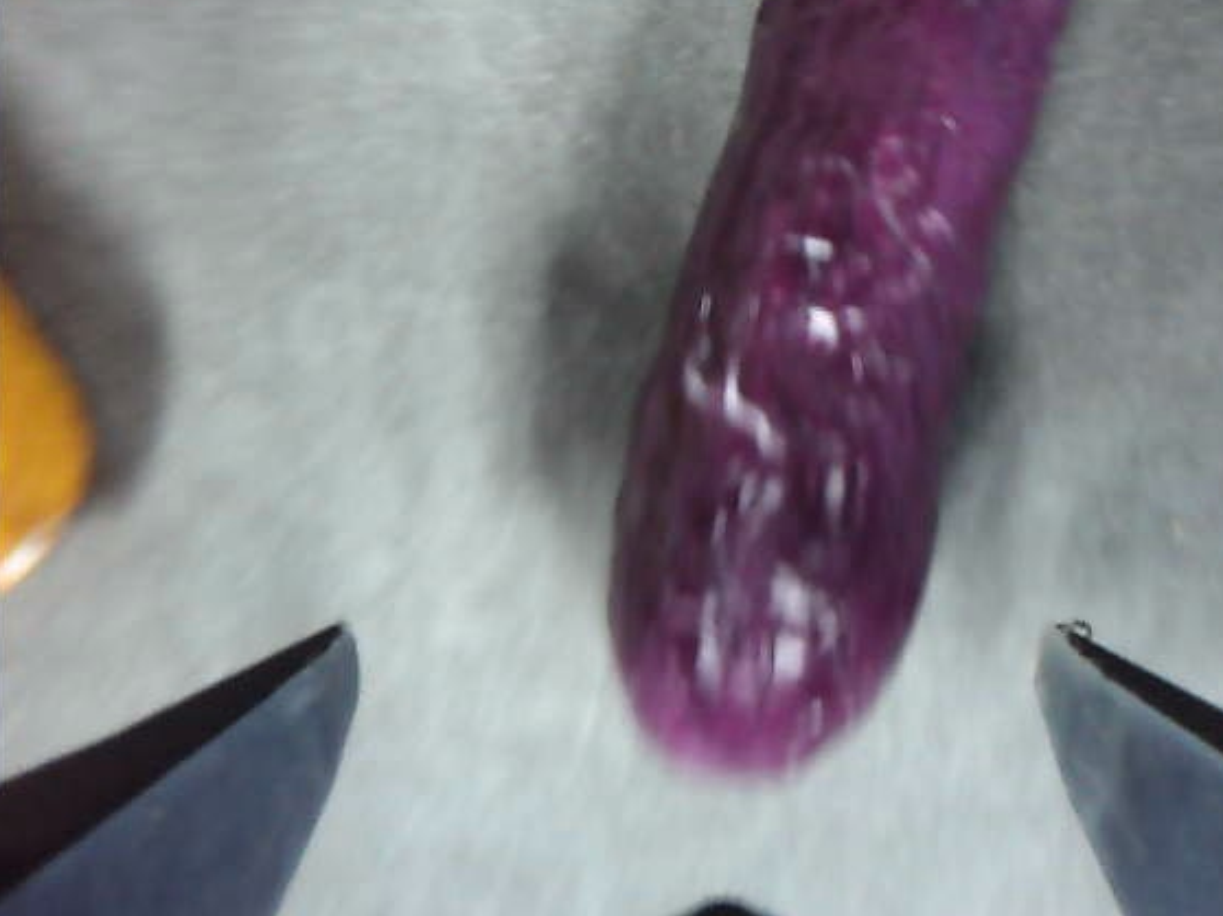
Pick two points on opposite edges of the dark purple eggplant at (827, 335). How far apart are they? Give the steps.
Physical size ≈ 3.8 cm
Endpoints: (677, 298), (962, 369)
Size in the image = √((962 − 677)² + (369 − 298)²) = 294 px
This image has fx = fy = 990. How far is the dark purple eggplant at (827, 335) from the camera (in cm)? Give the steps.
Distance = focal length × physical size / size in the image = 990 × 3.8 / 294 = 12.8 cm
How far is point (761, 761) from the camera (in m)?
0.131
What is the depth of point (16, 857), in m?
0.073
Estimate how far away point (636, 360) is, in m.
0.153
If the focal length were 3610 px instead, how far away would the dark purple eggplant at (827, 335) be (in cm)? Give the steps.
Distance = focal length × physical size / size in the image = 3610 × 3.8 / 294 = 46.7 cm
